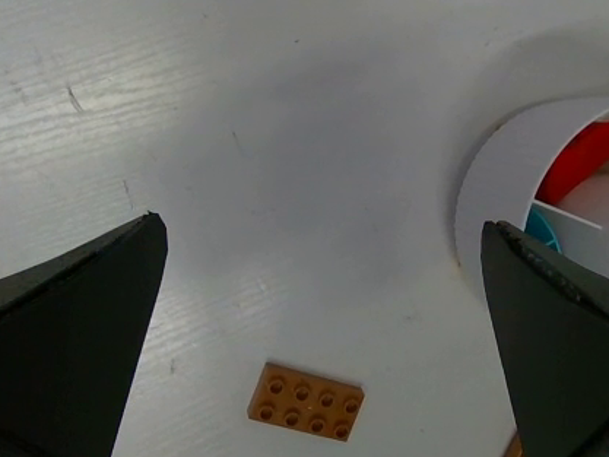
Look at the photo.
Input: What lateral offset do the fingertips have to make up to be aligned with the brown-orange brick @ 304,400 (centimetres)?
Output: left: 1.8
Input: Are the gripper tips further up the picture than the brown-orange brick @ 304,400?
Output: yes
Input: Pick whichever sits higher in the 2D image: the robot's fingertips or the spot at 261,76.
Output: the spot at 261,76
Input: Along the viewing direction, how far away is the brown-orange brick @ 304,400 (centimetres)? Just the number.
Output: 33.4
